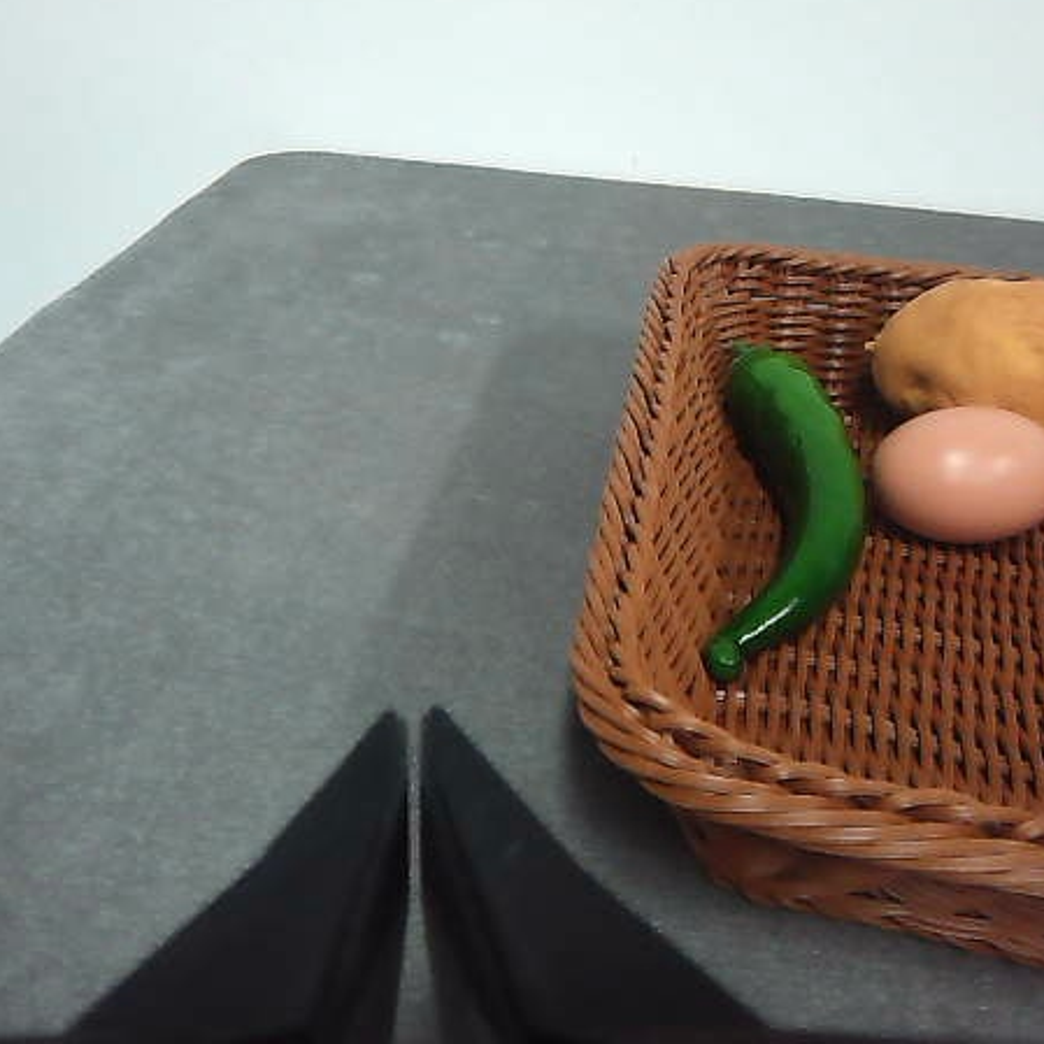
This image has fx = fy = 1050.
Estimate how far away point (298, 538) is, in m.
0.352
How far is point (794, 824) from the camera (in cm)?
19.3
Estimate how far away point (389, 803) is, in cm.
9.8
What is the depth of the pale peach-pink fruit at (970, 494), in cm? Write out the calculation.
Real size ≈ 4.4 cm
Edges: (970, 408), (970, 542)
Size in pixels = 542 − 408 = 134 px
Distance = focal length × real size ÷ size in pixels = 1050 × 4.4 ÷ 134 = 34.5 cm
